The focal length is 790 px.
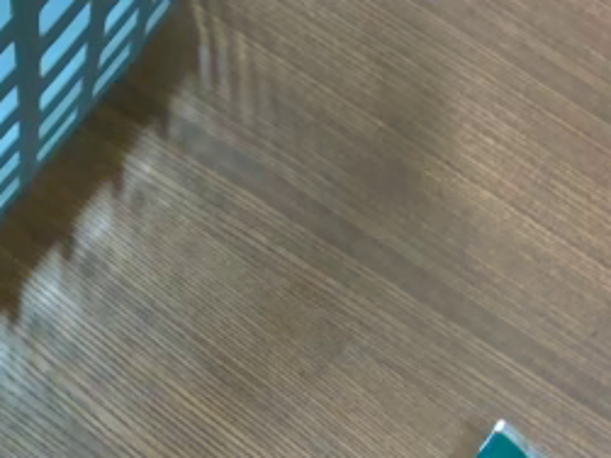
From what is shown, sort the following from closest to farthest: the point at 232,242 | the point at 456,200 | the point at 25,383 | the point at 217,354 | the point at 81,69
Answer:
the point at 81,69
the point at 25,383
the point at 217,354
the point at 232,242
the point at 456,200

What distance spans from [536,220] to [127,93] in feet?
0.679

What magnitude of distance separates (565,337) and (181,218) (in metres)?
0.187

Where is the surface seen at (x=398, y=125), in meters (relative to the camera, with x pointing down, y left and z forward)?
(-0.050, -0.045, 0.402)

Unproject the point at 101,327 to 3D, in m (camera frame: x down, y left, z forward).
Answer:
(0.042, 0.088, 0.330)

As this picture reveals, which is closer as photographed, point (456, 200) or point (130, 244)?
point (130, 244)

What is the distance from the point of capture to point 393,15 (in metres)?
0.428

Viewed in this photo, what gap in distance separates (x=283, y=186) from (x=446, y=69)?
11.3cm

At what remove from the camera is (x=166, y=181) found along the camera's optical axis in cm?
36.3

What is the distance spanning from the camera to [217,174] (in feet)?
1.215

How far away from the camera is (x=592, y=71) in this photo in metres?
0.441

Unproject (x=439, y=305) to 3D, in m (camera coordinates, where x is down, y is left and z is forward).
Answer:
(0.036, -0.060, 0.369)

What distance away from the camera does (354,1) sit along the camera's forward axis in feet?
1.399

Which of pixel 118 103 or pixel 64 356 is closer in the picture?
pixel 64 356

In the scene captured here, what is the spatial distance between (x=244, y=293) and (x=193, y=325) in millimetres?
27

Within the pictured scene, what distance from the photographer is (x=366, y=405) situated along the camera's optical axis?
1.122ft

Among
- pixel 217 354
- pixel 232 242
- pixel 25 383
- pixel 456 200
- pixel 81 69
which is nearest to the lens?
pixel 81 69

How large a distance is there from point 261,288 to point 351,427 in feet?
0.237

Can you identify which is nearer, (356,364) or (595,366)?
(356,364)

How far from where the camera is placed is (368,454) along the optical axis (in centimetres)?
33.4

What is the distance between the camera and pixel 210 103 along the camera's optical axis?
1.260 feet

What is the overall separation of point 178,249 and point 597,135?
0.741 ft

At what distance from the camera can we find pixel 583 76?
0.438 m
